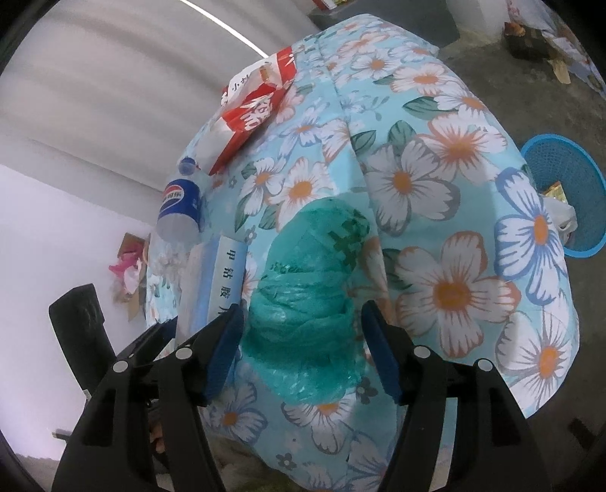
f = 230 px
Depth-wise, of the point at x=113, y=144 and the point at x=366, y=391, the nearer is the point at x=366, y=391.
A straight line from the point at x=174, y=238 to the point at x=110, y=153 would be 1279 mm long.
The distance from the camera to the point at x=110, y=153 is 932 mm.
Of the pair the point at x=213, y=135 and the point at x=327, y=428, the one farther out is the point at x=213, y=135.
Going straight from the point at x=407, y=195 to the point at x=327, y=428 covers 159 mm.
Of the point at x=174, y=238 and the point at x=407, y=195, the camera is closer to the point at x=407, y=195.
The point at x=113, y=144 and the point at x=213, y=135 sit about 1257 mm from each other.
